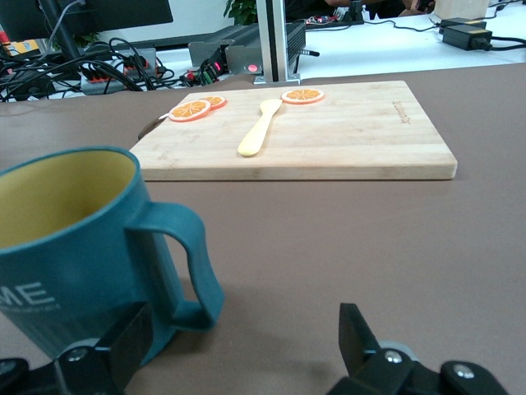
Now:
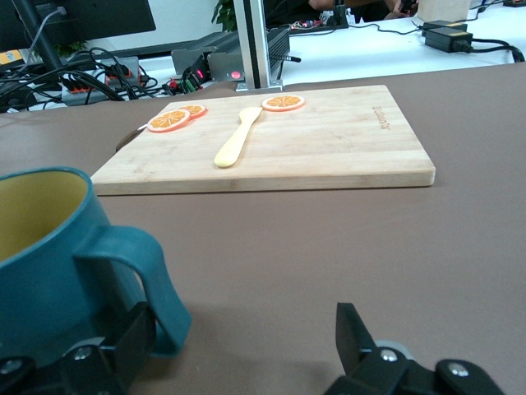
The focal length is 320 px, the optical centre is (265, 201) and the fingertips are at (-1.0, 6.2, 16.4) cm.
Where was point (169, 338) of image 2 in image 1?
[206, 313]
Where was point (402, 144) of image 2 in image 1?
[423, 138]
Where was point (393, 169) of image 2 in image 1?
[415, 162]
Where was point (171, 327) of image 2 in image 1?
[208, 303]
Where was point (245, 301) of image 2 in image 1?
[273, 282]
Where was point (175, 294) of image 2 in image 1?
[214, 270]
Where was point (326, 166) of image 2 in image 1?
[348, 157]
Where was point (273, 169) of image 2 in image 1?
[296, 159]
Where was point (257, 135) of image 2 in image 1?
[278, 126]
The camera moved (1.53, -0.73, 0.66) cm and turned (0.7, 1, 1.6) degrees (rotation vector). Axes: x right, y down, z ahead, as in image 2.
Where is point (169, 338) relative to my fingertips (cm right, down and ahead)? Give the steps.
In image 1: (206, 313)
Lens distortion: small
Corrected for the turn = (206, 313) rotated by (-0.7, -1, -1.6) degrees = (203, 319)
Disparity in x = 203 - 169 = 34 px
Pixels from centre = 203 - 265 = -62 px
Depth = (focal length × move right - pixels from centre × move ahead) / disparity = (320 × 1.53 - (-62) × 0.66) / 34 = (489.6 - (-40.92)) / 34 = 530.52 / 34 = 15.6 cm
Right of the camera = (x - centre x) × depth / focal length = (169 - 265) × 15.6 / 320 = -4.7 cm
Down from the camera = (y - centre y) × depth / focal length = (338 - 201) × 15.6 / 320 = 6.7 cm
Offset = (right, down, depth) - fingertips = (-4.7, 6.7, 15.6) - (-1.0, 6.2, 16.4) = (-3.7, 0.5, -0.8) cm
Between the fingers? maybe
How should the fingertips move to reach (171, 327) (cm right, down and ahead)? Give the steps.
In image 1: (208, 303)
Lens distortion: small
Corrected for the turn = (208, 303) rotated by (-0.7, -1, -1.6) degrees = (205, 309)
Disparity in x = 205 - 171 = 34 px
Pixels from centre = 205 - 265 = -60 px
Depth = (focal length × move right - pixels from centre × move ahead) / disparity = (320 × 1.53 - (-60) × 0.66) / 34 = (489.6 - (-39.6)) / 34 = 529.2 / 34 = 15.6 cm
Right of the camera = (x - centre x) × depth / focal length = (171 - 265) × 15.6 / 320 = -4.6 cm
Down from the camera = (y - centre y) × depth / focal length = (327 - 201) × 15.6 / 320 = 6.1 cm
Offset = (right, down, depth) - fingertips = (-4.6, 6.1, 15.6) - (-1.0, 6.2, 16.4) = (-3.6, -0.1, -0.8) cm
Between the fingers? maybe
